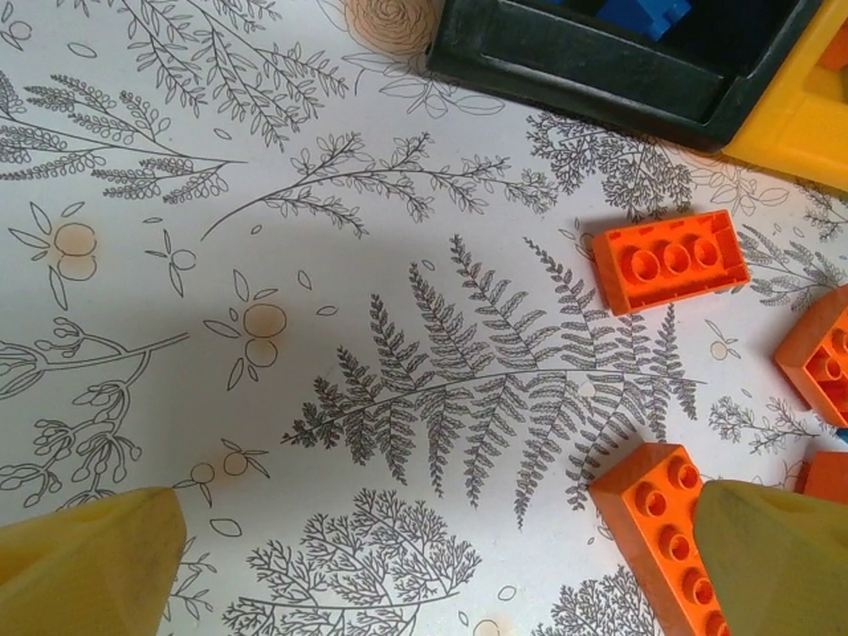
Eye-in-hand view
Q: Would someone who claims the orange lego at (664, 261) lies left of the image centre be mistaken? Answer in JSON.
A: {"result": "yes"}
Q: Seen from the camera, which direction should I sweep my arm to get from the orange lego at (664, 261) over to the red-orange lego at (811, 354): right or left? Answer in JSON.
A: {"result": "right"}
